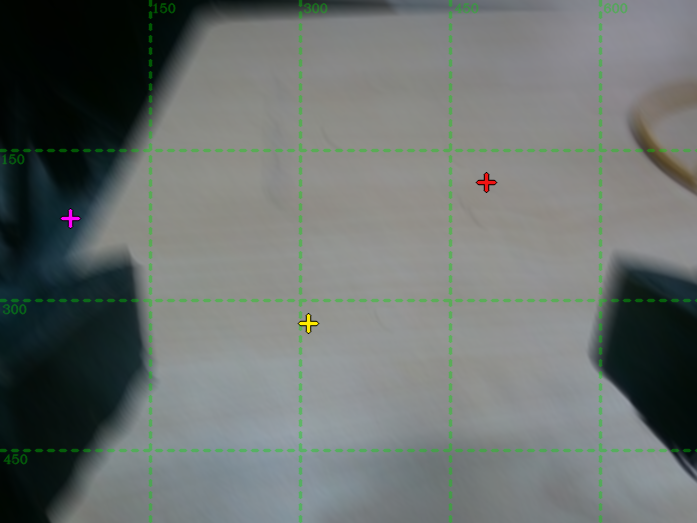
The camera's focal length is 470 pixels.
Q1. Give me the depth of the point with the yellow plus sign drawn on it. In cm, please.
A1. 16.6 centimetres

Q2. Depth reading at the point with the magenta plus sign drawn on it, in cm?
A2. 119.9 centimetres

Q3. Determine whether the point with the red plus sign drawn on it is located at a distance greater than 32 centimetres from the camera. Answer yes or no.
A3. no

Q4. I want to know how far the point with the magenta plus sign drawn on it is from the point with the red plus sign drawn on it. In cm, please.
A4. 125.1 centimetres

